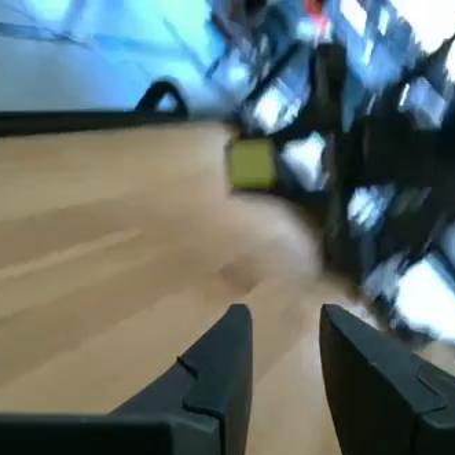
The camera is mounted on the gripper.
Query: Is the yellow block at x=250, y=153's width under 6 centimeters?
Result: yes
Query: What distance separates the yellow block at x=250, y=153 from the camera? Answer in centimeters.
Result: I'd say 34.2 centimeters.
